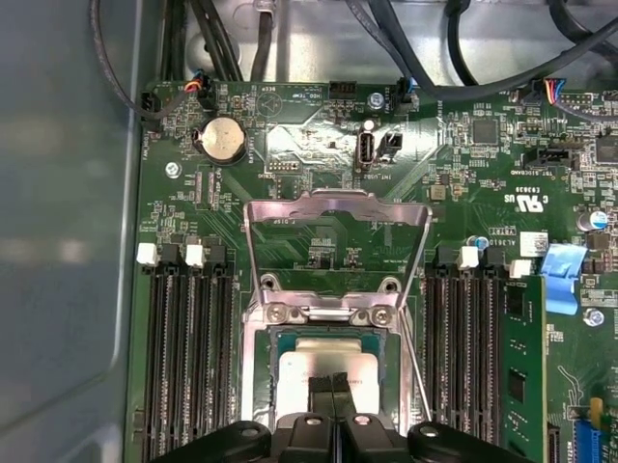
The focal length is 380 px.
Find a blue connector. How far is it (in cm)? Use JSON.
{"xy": [563, 260], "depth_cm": 16.8}
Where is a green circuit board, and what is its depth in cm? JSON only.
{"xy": [462, 161], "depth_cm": 17.9}
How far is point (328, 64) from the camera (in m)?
0.197
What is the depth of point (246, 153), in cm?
18.0
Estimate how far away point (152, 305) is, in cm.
17.1
